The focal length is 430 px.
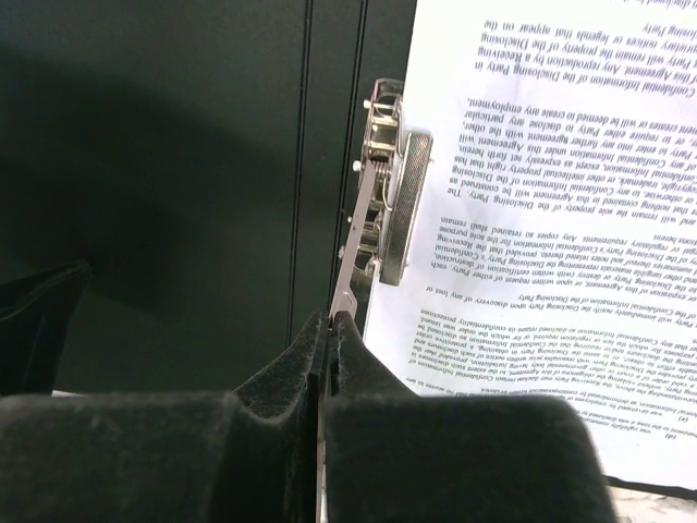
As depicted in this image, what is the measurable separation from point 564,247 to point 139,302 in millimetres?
207

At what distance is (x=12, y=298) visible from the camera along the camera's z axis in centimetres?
15.5

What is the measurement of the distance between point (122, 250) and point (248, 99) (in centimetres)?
10.0

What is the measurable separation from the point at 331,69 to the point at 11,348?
0.530ft

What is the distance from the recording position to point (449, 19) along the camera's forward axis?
14.6 cm

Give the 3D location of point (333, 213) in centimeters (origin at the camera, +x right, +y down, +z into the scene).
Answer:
(-0.8, -2.2, 18.6)

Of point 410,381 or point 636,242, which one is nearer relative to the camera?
point 636,242

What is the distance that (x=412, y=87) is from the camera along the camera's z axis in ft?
0.517

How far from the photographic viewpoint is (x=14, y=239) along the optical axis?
8.30 inches

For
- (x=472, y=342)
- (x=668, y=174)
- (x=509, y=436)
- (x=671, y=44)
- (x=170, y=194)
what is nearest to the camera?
(x=509, y=436)

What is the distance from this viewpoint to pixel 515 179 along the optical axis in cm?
17.0

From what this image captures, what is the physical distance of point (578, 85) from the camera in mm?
152

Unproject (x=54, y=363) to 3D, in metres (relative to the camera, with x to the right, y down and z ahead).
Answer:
(-0.133, 0.044, 0.189)

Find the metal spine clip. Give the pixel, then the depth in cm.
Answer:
[387,196], 17.7 cm

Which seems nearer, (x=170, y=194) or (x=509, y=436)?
(x=509, y=436)

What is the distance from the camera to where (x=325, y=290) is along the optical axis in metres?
0.205

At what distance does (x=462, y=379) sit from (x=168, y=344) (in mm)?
160

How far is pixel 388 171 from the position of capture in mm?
172
